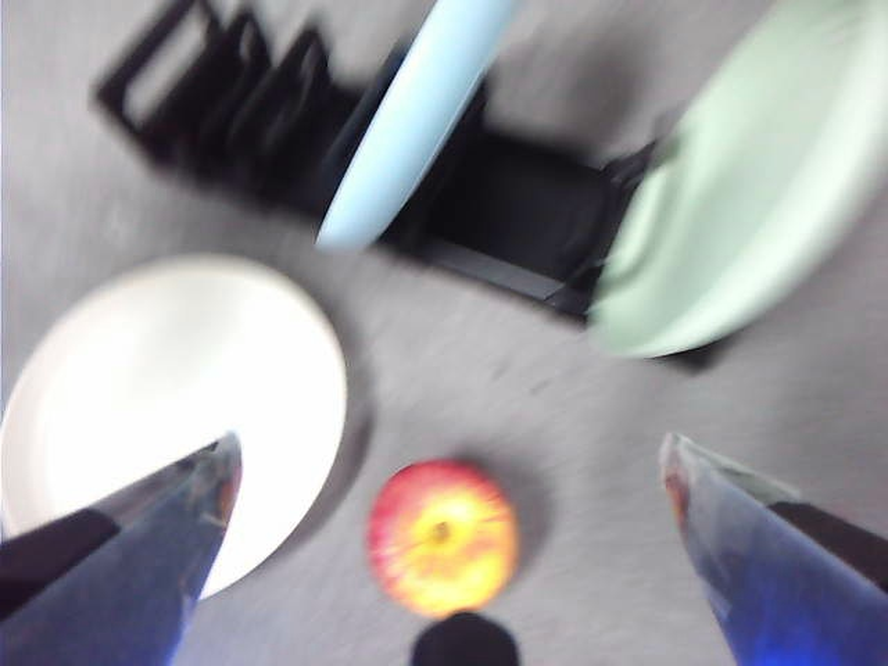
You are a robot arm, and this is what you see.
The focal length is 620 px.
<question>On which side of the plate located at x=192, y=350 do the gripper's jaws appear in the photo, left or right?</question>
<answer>right</answer>
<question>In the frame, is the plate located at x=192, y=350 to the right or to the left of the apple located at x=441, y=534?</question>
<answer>left</answer>
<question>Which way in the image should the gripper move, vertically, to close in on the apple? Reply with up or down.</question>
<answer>down</answer>
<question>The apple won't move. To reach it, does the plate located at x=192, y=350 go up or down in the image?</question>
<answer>down</answer>
